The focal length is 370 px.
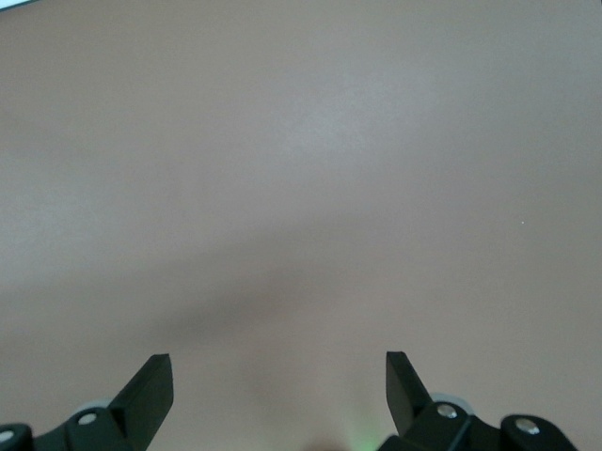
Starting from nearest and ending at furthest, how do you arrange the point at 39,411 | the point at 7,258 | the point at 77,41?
the point at 77,41, the point at 7,258, the point at 39,411

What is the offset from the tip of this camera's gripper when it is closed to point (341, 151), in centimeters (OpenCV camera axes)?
(7.8, -19.1, 46.9)

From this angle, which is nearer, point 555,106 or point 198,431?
point 555,106

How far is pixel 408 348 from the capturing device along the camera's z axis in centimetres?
68.8

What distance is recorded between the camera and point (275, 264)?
66.5 centimetres

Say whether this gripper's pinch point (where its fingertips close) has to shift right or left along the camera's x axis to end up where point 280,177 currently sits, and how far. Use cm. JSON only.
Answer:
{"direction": "left", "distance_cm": 2.9}

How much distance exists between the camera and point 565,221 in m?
0.650

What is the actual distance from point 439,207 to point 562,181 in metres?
0.222

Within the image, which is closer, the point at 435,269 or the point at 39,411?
the point at 435,269

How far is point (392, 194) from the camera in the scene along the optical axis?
0.644 metres

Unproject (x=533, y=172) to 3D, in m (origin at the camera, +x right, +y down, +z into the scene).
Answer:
(0.406, -0.096, 0.636)

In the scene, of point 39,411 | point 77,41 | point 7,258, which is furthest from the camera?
point 39,411

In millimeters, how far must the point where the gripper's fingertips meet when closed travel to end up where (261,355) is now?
562

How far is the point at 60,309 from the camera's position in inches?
26.73

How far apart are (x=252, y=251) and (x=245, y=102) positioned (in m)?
0.260

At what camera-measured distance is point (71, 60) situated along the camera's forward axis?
0.611m

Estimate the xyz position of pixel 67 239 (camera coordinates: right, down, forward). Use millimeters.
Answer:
(-431, 22, 659)

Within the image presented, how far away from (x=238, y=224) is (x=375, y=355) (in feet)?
1.176

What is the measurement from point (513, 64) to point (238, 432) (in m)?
0.843

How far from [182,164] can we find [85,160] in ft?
0.565

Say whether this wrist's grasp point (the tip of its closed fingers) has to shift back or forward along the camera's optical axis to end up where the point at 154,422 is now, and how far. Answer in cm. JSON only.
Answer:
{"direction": "back", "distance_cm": 3.1}

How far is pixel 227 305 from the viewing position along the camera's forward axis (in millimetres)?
677

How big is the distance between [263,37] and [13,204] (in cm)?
53.5

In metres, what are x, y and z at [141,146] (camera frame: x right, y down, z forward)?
(-0.283, -0.141, 0.633)

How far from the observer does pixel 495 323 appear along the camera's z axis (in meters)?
0.680

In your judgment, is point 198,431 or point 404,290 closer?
point 404,290

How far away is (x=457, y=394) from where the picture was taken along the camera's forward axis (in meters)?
0.702
